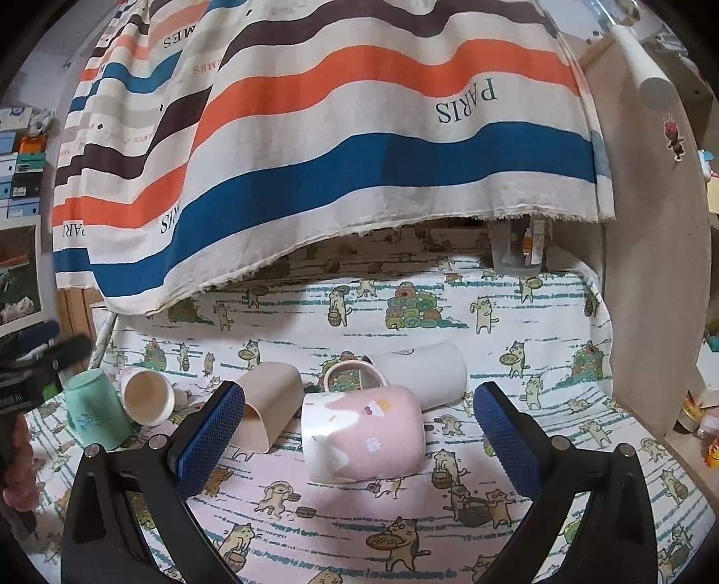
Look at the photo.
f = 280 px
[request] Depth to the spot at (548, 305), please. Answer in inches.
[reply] 12.6 in
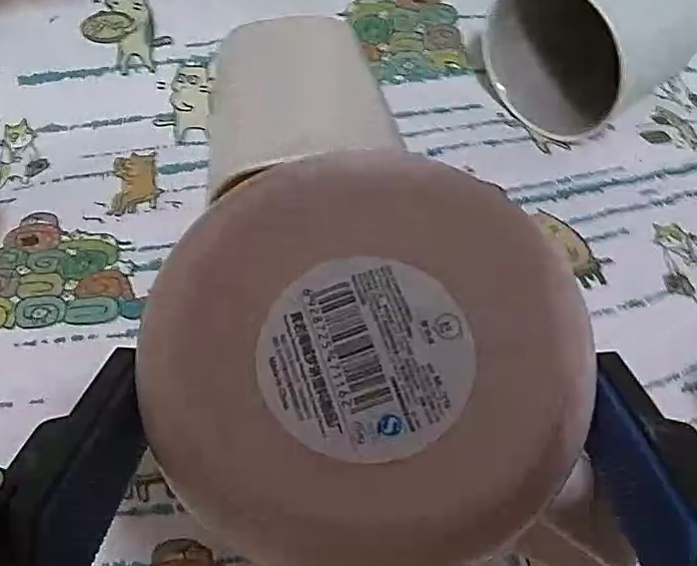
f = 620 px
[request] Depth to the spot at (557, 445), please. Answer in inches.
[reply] 3.5 in
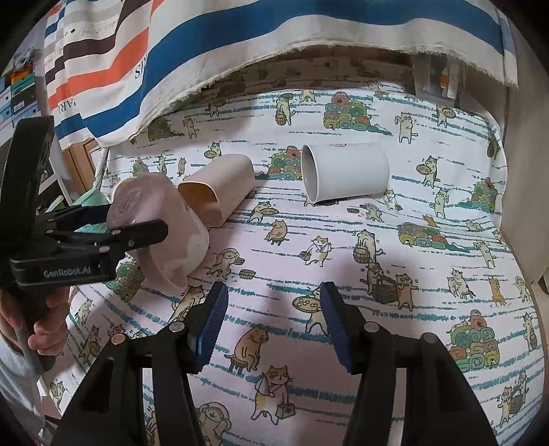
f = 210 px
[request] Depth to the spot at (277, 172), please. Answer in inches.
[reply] 14.3 in
